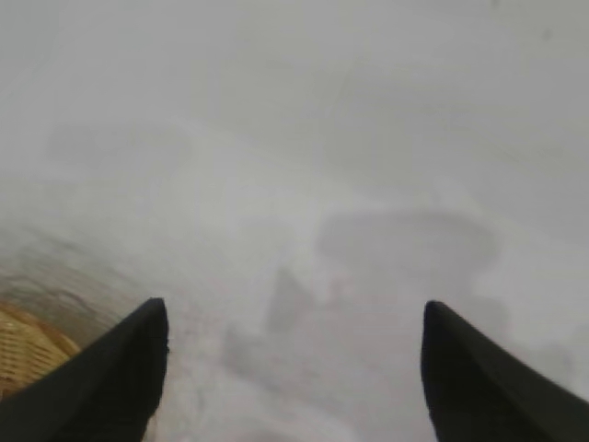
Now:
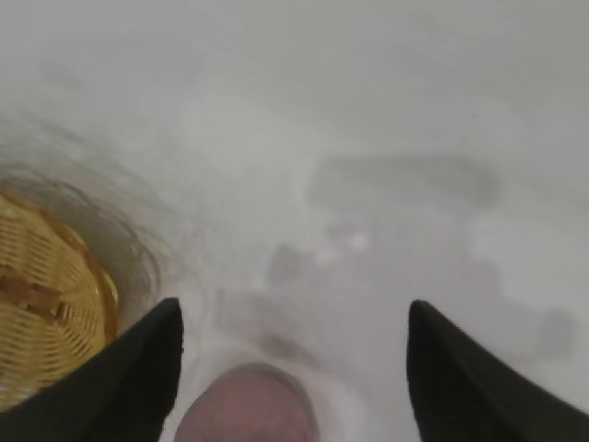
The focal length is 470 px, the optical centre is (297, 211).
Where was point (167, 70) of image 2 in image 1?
[156, 177]
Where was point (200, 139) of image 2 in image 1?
[189, 238]
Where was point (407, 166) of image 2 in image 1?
[383, 249]
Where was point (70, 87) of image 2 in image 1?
[66, 200]
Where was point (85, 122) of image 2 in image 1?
[81, 230]
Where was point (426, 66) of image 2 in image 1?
[391, 157]
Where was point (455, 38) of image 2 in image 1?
[413, 130]
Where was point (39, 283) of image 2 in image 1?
out of view
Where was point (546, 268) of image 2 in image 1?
[526, 338]
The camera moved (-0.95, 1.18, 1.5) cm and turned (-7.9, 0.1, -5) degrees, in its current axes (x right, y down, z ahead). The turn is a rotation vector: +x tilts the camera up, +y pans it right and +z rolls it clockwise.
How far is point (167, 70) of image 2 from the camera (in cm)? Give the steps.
Same point in image 1: (156, 177)
Lens distortion: small
Corrected for the turn = (156, 177) rotated by (7.9, -0.1, 5) degrees = (158, 98)
Disparity in y = 98 - 70 = 28 px
Pixels from centre = 98 - 211 = -113 px
Depth = (focal length × move down - pixels from centre × move ahead) / disparity = (470 × 1.18 - (-113) × 1.5) / 28 = (554.6 - (-169.5)) / 28 = 724.1 / 28 = 25.9 cm
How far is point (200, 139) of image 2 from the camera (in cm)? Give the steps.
Same point in image 1: (189, 238)
Lens distortion: small
Corrected for the turn = (189, 238) rotated by (7.9, -0.1, 5) degrees = (189, 164)
Disparity in y = 164 - 139 = 25 px
Pixels from centre = 164 - 211 = -47 px
Depth = (focal length × move down - pixels from centre × move ahead) / disparity = (470 × 1.18 - (-47) × 1.5) / 25 = (554.6 - (-70.5)) / 25 = 625.1 / 25 = 25.0 cm
